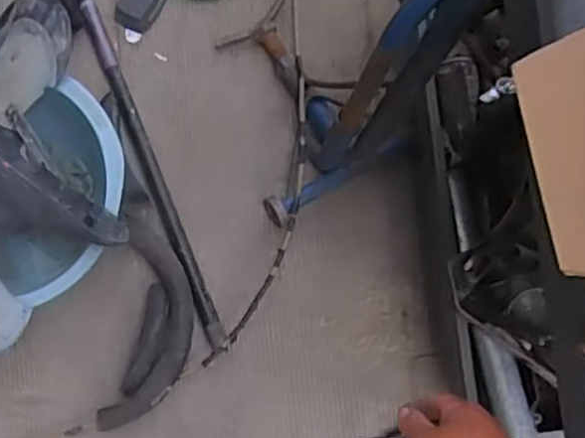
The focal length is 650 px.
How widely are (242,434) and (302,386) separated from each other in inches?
4.70

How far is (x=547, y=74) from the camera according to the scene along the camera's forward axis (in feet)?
1.720

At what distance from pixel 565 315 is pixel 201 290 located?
52.8 centimetres

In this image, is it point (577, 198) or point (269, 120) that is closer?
point (577, 198)

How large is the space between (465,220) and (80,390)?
24.48 inches

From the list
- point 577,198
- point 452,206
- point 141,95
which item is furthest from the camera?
point 141,95

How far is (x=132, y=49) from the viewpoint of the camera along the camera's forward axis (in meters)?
1.077

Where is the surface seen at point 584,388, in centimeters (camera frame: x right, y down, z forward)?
(25.3, 15.5, 62.1)

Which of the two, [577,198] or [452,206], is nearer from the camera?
[577,198]

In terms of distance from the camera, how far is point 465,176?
965 millimetres

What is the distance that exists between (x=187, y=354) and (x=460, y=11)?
0.587 meters

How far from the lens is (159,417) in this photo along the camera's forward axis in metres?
0.957

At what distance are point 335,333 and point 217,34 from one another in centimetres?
51.1

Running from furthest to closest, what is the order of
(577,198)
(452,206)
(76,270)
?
(452,206) > (76,270) > (577,198)

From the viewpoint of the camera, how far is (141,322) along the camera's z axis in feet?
3.308

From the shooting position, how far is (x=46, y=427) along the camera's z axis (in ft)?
3.127

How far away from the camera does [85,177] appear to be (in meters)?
0.990

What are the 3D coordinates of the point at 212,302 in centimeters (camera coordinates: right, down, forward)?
(-12.6, 13.1, 99.8)

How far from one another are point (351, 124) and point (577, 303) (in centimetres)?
40.1

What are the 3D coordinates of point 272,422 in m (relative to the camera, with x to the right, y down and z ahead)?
(-0.033, 0.316, 0.986)

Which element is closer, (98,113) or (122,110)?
(98,113)

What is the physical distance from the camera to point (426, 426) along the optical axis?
20.89 inches

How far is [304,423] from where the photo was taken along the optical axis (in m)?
0.994
